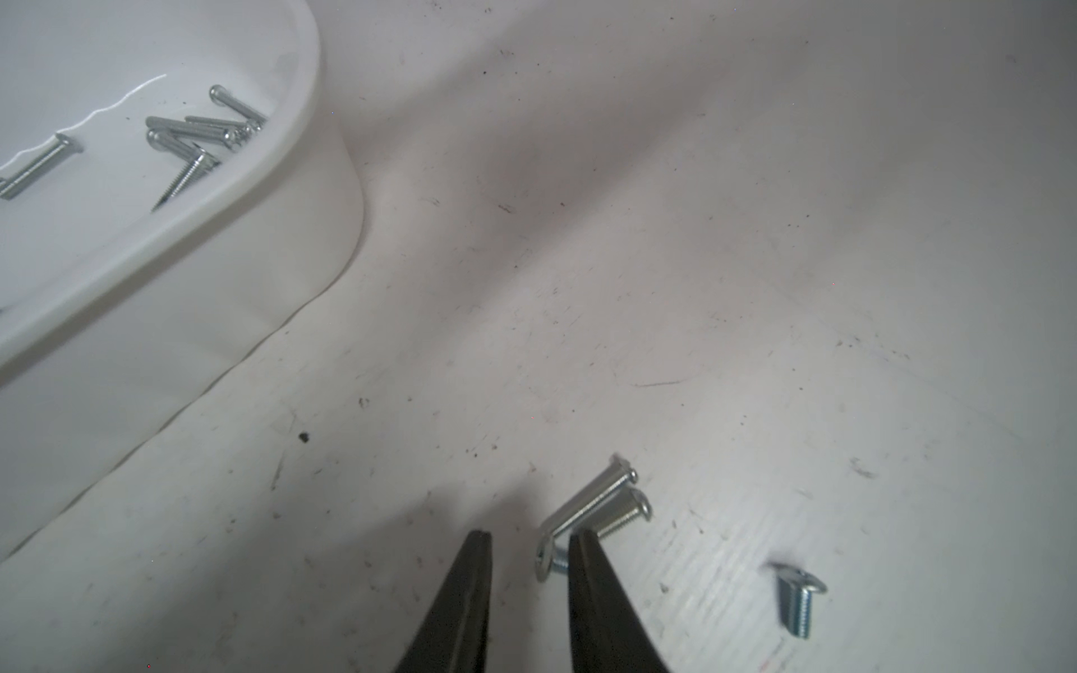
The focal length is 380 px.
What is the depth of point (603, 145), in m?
0.18
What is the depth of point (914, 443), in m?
0.13
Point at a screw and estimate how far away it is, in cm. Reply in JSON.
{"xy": [802, 582], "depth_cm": 11.2}
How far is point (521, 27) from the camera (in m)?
0.20
